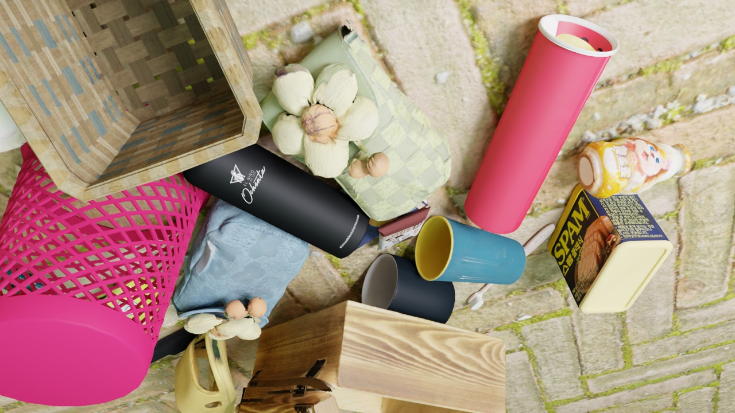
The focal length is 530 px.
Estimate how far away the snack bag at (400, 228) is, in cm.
58.1
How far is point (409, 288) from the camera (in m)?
0.65
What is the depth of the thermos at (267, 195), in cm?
49.3
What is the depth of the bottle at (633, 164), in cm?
57.3
